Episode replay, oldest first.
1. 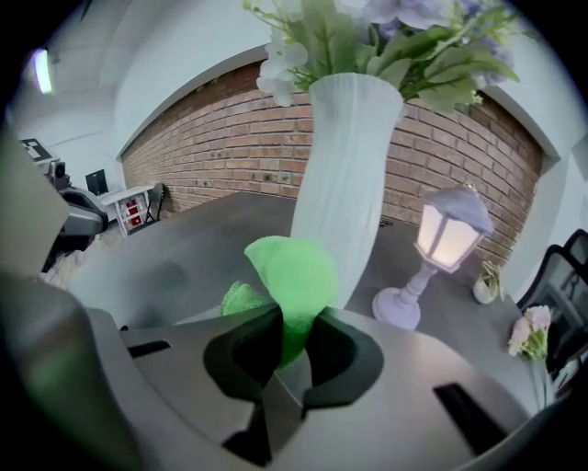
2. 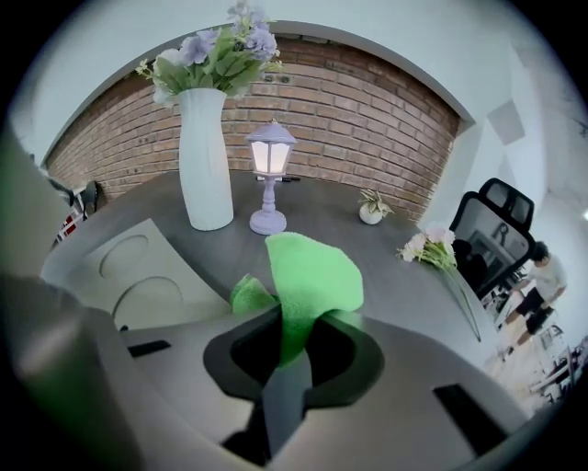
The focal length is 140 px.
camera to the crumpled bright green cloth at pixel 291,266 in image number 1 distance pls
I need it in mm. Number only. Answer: 102
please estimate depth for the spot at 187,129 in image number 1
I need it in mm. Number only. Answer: 683
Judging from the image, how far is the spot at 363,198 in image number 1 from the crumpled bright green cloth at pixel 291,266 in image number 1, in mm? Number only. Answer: 75
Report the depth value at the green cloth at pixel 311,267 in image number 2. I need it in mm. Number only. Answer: 100
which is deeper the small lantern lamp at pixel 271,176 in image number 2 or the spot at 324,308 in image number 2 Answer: small lantern lamp at pixel 271,176 in image number 2
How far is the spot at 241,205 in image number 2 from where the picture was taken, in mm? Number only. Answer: 341
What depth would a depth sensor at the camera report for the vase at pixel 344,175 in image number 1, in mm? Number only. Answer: 95
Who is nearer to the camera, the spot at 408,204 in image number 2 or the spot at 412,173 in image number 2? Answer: spot at 412,173 in image number 2
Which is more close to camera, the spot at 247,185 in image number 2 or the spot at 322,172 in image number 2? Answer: spot at 247,185 in image number 2
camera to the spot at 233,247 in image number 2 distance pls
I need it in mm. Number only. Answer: 221
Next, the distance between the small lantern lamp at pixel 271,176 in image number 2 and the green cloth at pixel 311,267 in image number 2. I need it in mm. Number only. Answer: 167
